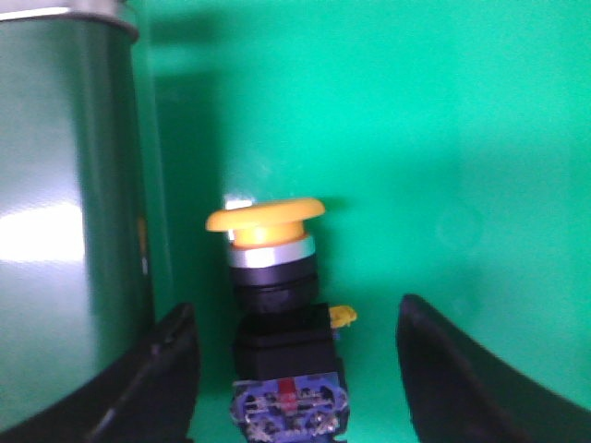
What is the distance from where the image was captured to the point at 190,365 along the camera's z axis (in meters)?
0.107

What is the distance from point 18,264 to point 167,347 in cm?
3.8

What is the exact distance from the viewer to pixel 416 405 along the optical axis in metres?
0.105

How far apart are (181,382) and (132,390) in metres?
0.026

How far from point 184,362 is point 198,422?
0.174ft

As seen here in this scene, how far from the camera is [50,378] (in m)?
0.098

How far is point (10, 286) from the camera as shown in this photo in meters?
0.097

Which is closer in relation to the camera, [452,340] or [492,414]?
[492,414]

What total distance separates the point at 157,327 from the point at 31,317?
0.027 metres

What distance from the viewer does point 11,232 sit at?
3.86 inches

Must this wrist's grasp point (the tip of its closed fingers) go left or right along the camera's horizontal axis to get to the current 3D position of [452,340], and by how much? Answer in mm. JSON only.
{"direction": "right", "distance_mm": 30}

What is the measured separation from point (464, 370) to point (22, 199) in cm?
9.6

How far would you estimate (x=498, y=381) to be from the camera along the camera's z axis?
0.250 ft

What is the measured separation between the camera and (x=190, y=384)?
0.107 m

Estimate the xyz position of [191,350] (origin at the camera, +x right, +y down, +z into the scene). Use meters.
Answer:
(-0.026, 0.033, 0.108)

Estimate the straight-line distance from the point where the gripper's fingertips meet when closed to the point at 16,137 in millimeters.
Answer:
80

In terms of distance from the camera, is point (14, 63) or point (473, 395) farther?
point (14, 63)

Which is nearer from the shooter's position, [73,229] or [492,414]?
[492,414]

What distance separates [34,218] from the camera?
3.90 inches

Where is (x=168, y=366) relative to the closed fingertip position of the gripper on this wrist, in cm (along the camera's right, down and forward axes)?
(-2.7, 0.0, -2.5)

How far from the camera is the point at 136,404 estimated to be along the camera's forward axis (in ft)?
0.250

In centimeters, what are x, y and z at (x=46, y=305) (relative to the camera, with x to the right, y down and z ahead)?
(-5.5, 2.0, 9.9)

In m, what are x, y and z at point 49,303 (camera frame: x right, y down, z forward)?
(-0.054, 0.020, 0.099)
